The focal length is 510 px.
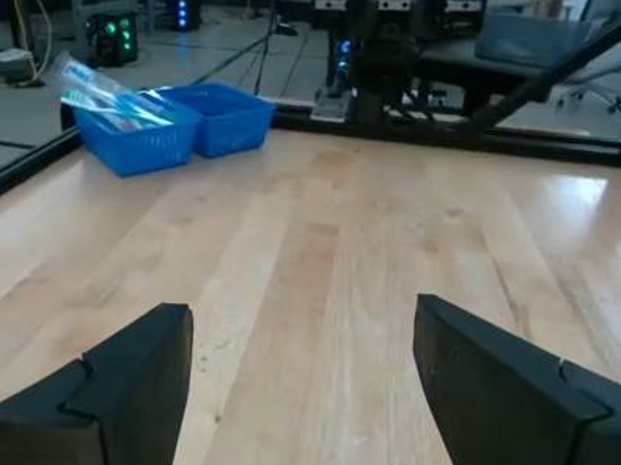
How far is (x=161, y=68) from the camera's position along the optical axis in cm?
320.8

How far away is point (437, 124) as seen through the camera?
755mm

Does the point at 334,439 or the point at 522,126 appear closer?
the point at 334,439

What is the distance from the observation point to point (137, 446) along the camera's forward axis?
0.070m

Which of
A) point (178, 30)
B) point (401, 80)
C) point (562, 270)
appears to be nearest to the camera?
point (562, 270)

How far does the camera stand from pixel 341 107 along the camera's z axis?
2.581 feet

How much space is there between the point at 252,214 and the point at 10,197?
25.1 cm

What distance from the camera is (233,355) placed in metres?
0.331

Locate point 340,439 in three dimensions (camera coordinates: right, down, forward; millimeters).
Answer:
(16, 114, 285)

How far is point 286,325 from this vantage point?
0.365 m

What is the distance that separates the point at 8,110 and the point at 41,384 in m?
3.636

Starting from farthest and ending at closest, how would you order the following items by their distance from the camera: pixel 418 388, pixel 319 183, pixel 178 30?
pixel 178 30 > pixel 319 183 > pixel 418 388

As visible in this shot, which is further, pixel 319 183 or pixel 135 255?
pixel 319 183

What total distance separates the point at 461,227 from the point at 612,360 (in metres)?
0.190

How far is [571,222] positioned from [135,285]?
44.4 cm

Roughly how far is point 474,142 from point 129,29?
3.437 meters

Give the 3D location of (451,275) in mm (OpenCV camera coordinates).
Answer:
(117, 36, 445)

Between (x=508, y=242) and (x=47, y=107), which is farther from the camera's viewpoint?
(x=47, y=107)

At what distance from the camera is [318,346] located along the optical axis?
0.349 m

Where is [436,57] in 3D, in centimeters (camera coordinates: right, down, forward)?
(25.2, -35.6, 105.9)

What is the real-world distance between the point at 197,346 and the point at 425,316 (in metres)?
0.258

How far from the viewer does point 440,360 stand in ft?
0.312

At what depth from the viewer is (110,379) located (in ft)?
0.215
